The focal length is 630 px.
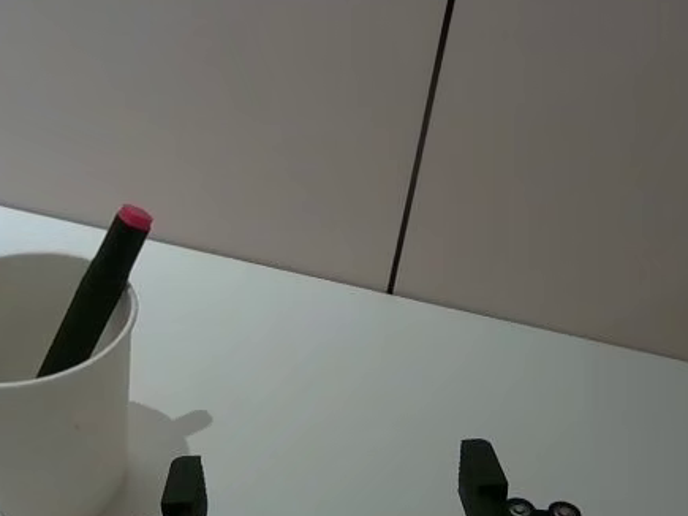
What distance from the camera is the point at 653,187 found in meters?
0.401

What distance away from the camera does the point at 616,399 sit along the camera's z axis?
43.3 cm

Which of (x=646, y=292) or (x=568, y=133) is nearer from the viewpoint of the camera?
(x=568, y=133)

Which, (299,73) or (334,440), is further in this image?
(299,73)

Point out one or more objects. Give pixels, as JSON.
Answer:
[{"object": "cup", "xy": [29, 379]}]

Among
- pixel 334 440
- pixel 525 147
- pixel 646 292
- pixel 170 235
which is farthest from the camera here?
pixel 170 235

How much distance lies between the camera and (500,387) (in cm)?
43.0

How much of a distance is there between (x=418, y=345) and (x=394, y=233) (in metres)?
0.085

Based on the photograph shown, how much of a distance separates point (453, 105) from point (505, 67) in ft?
0.128

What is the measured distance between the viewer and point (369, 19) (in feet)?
1.274

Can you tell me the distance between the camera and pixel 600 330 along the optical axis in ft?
1.553

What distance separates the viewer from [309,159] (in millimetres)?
448

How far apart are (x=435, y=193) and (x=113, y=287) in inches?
9.72

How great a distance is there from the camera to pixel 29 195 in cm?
51.4

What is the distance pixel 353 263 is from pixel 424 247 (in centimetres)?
5.8

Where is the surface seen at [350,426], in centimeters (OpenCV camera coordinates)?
(0.4, 10.5, 38.4)

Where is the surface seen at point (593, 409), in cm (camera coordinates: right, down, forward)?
(16.9, 10.3, 42.4)

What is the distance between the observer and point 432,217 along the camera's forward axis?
454 mm
